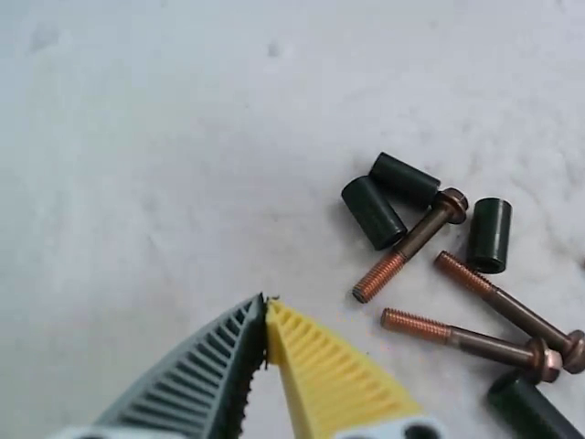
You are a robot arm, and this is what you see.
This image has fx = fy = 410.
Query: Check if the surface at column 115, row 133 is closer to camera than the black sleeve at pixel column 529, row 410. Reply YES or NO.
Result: NO
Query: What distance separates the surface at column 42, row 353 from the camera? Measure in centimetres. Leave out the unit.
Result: 19.7
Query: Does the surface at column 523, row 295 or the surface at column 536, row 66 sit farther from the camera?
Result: surface at column 536, row 66
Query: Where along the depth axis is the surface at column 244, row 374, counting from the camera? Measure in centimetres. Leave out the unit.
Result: 10.2
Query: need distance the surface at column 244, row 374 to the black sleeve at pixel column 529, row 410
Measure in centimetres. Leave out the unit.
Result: 13.8
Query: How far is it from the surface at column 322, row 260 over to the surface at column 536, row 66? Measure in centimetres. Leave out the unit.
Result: 18.6
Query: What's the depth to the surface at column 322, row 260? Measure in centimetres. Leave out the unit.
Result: 20.9
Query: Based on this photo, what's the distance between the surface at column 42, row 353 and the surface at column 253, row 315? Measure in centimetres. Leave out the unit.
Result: 14.0
